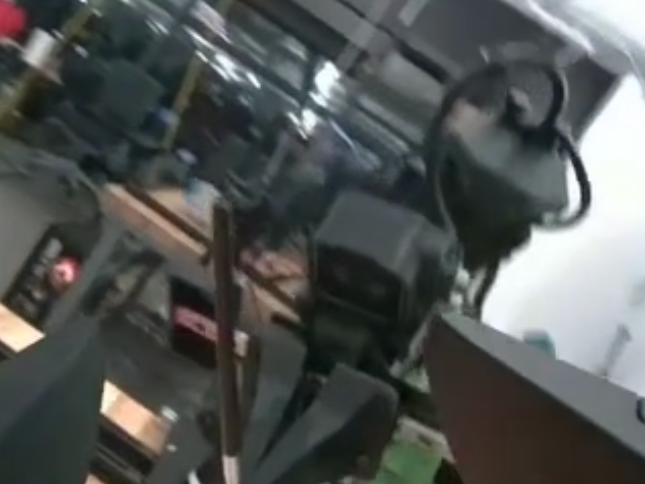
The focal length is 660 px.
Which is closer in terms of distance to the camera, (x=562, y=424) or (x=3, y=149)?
(x=562, y=424)

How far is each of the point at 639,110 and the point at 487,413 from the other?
4.969 metres

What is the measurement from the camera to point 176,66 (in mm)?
4155

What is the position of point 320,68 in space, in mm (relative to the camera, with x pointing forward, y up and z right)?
(4252, 1117, -25)

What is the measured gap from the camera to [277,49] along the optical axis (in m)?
4.204

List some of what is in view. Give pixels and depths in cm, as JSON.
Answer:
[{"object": "brush", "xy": [222, 324], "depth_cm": 30.4}]

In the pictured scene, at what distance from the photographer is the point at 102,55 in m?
4.100

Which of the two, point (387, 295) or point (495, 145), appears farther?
point (495, 145)

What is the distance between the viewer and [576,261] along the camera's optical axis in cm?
460.8

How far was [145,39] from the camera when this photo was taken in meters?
4.110

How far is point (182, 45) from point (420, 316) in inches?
163.64

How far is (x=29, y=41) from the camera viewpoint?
401.2 cm

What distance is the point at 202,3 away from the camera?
4.112m

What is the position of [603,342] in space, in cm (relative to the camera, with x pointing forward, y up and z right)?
(464.7, -65.5, 180.5)

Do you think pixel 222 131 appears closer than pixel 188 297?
No

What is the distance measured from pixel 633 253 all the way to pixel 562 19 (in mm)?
1569

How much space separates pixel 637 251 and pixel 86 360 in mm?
4956

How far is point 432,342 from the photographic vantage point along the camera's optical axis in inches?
4.40
